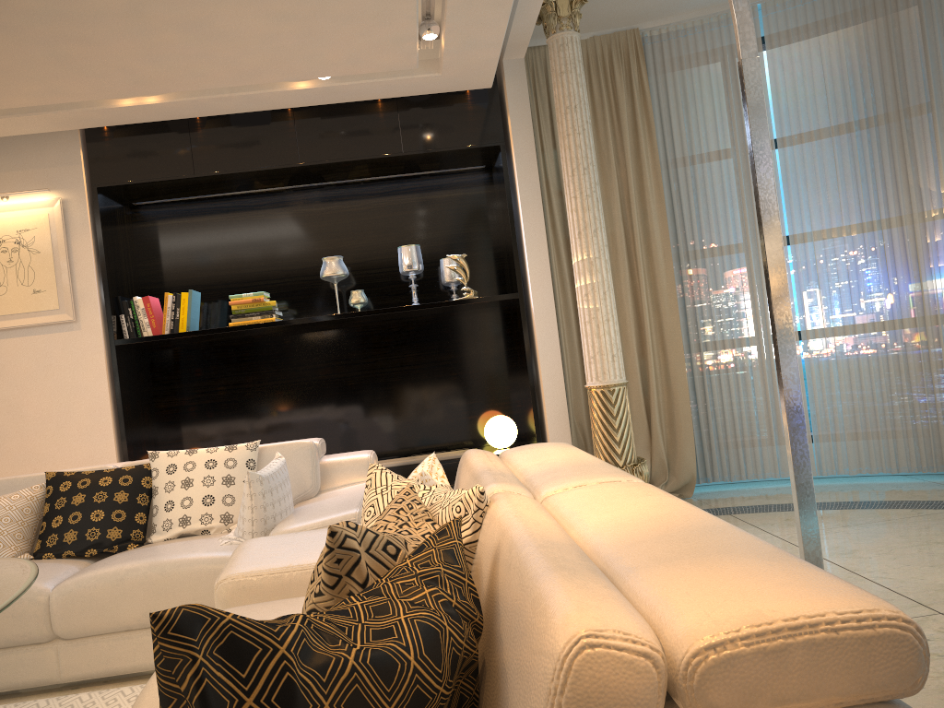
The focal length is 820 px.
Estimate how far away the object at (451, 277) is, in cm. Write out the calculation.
Edges: (446, 257), (455, 300)
True span ≈ 28.6 cm
Apparent span = √((455 − 446)² + (300 − 257)²) = 44 px
Depth = focal length × true span / apparent span = 820 × 28.6 / 44 = 533.0 cm
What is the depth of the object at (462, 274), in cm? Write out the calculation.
Edges: (456, 254), (466, 298)
True span ≈ 28.1 cm
Apparent span = √((466 − 456)² + (298 − 254)²) = 45 px
Depth = focal length × true span / apparent span = 820 × 28.1 / 45 = 512.0 cm
